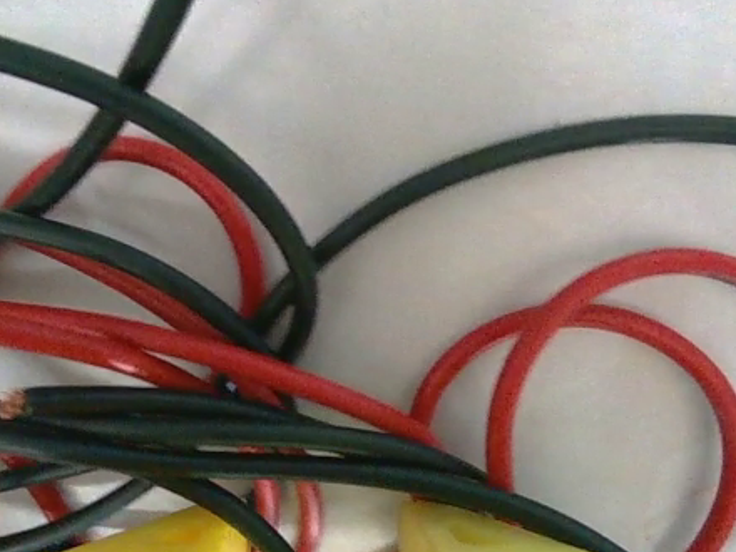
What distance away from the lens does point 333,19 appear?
0.079m

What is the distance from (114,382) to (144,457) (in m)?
0.022

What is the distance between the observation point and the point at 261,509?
0.294ft

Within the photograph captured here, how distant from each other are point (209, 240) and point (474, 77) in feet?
0.127

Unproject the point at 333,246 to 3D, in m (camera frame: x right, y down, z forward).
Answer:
(-0.004, -0.004, 0.084)

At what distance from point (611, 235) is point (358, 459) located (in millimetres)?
42

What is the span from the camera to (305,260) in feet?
0.266

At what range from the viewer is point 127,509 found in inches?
3.73

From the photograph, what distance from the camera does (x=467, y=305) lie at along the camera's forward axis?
87mm

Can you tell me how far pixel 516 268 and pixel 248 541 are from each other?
0.051 m

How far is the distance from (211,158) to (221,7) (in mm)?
19

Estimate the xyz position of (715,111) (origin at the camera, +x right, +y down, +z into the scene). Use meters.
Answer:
(0.041, -0.019, 0.080)

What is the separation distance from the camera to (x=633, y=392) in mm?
89

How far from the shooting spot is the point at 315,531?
0.305 ft

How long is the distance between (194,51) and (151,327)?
34 millimetres

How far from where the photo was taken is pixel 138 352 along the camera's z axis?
0.249ft

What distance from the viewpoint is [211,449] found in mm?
79

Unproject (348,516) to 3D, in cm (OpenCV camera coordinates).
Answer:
(-0.3, 3.5, 9.4)
